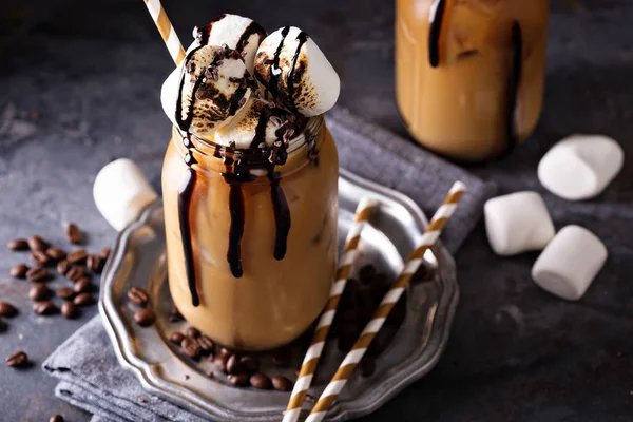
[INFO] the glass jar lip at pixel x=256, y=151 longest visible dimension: 6.4cm
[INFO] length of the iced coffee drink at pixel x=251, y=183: 15.3cm
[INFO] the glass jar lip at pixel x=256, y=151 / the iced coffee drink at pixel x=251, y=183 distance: 2.2cm
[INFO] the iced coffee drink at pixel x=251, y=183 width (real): 8.2cm
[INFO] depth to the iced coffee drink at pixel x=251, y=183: 68.6cm
